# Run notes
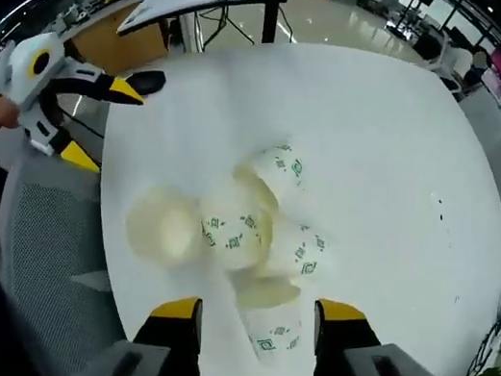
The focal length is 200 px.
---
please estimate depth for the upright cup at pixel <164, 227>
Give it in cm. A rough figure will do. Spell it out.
Sixteen centimetres.
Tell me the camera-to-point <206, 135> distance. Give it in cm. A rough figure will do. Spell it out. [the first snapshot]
Thirty centimetres.
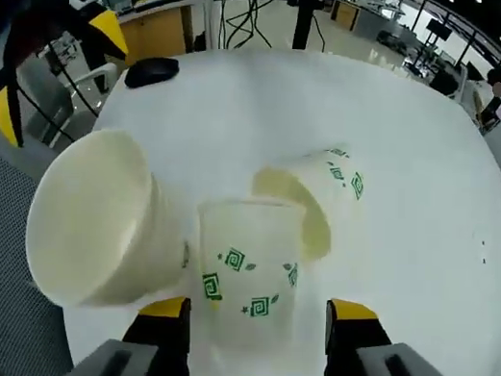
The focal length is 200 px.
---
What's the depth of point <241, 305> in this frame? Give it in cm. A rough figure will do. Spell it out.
Nine centimetres.
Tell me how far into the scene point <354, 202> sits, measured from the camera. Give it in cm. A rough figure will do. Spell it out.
Thirteen centimetres.
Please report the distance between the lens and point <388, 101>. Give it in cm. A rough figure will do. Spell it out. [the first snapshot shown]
Thirty-six centimetres.
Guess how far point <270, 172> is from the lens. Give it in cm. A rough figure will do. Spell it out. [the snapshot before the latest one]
Twenty-one centimetres.
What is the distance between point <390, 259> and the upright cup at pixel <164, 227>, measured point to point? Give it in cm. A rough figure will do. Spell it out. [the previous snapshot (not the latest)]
Thirty-one centimetres.
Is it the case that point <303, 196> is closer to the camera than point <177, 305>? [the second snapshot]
No.
